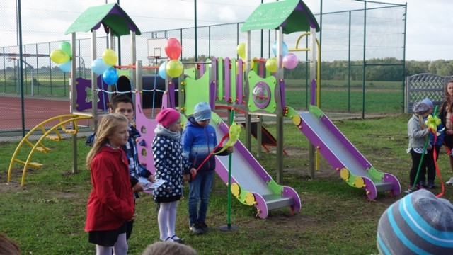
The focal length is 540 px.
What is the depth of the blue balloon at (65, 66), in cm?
896.1
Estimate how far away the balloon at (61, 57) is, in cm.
870.3
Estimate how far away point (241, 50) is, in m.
9.984
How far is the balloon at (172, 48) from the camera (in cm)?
742.6
